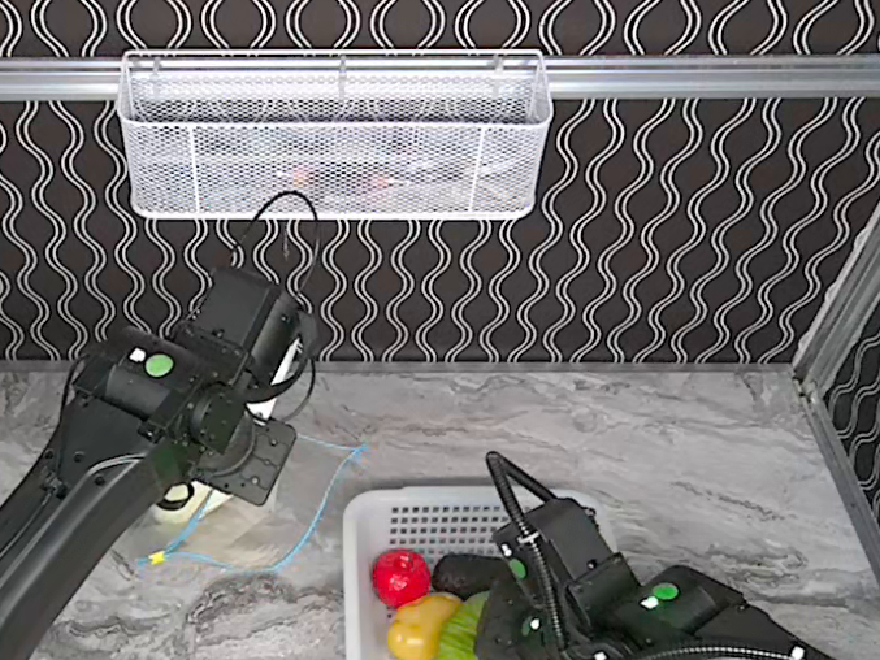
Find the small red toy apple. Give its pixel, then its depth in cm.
(402, 577), 97.1 cm
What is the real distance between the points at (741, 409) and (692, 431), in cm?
7.6
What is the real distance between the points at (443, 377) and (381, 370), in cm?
8.0
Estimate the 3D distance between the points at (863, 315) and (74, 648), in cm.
99.3
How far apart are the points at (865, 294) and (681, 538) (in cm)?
38.1
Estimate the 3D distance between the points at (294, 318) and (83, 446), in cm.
18.3
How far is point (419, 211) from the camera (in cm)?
92.8
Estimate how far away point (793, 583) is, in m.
1.031
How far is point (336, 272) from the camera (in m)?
1.167
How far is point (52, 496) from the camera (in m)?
0.509
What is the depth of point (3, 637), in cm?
48.0
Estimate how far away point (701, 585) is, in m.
0.612
